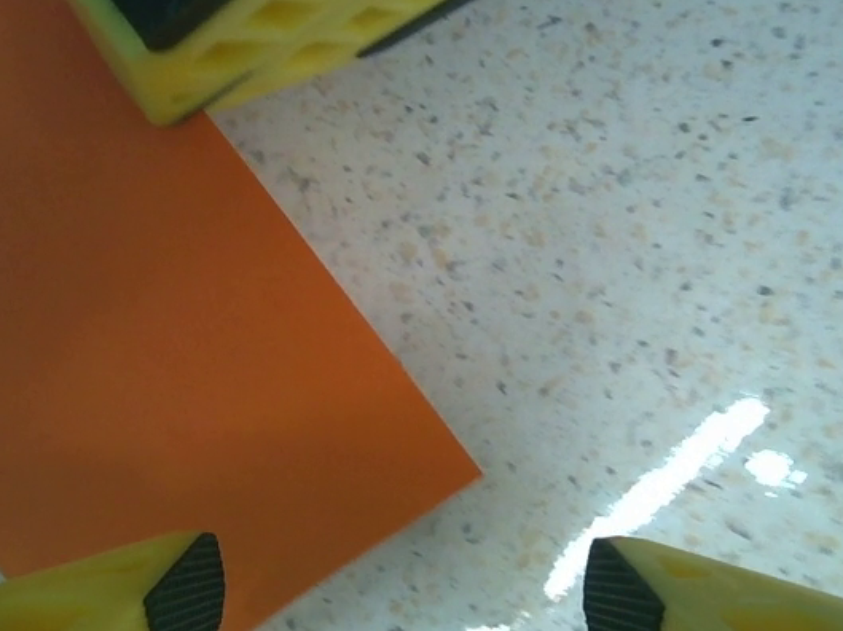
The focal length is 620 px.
the orange paper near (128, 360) L-R distance from jaws = left by 0.058 m
the orange paper axial distance ahead of gripper = 0.045 m
EE-frame vertical error the orange paper = up by 0.009 m
